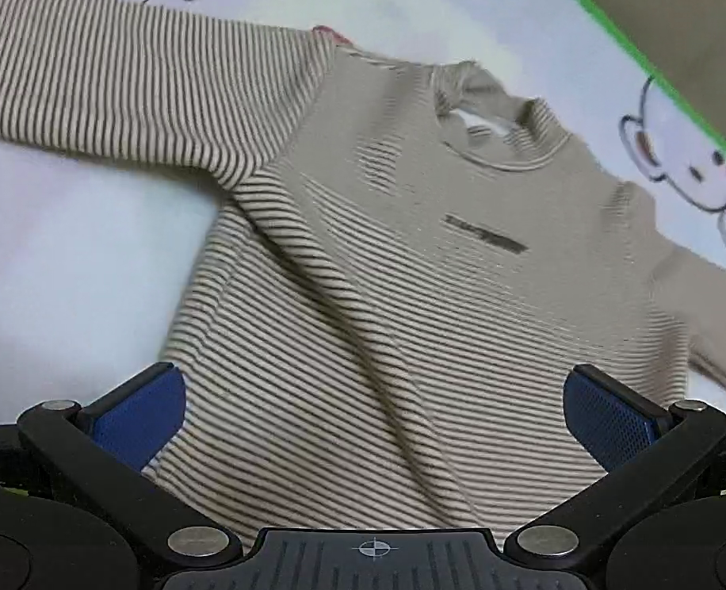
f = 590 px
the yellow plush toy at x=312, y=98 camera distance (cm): Not in view.
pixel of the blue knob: No blue knob in this image.
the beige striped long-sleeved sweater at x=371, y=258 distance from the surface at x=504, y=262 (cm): 9
